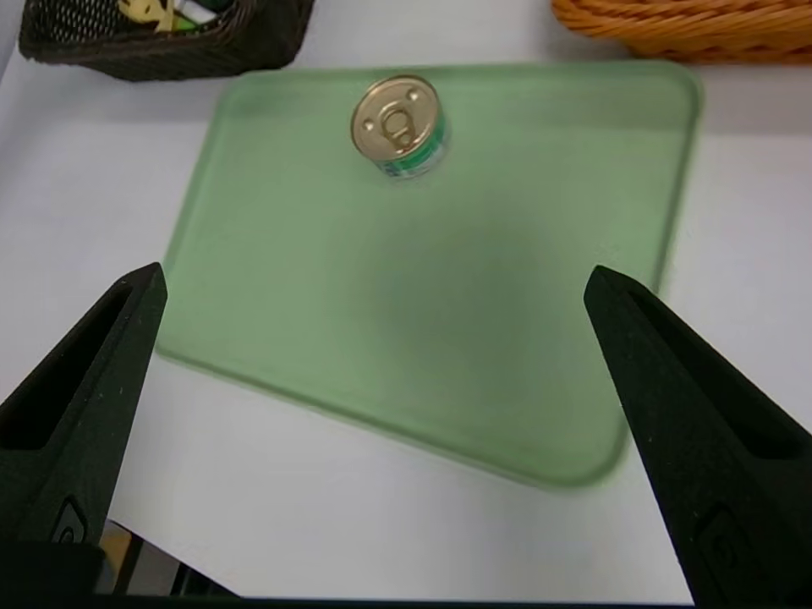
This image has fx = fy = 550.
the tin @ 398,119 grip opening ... 6.3 cm
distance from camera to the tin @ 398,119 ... 37.8 cm
